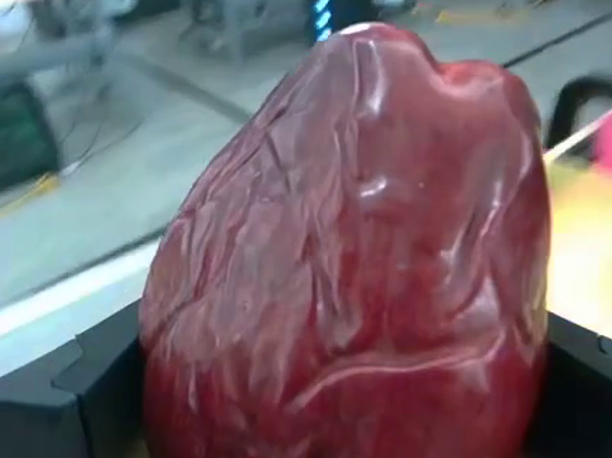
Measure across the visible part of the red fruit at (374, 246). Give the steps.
Actual span ≈ 6.1 cm
Endpoints: (159, 246), (547, 246)
Span in pixels = 547 - 159 = 388 px
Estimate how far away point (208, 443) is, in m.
0.064
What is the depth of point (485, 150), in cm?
6.6
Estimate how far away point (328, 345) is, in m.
0.062
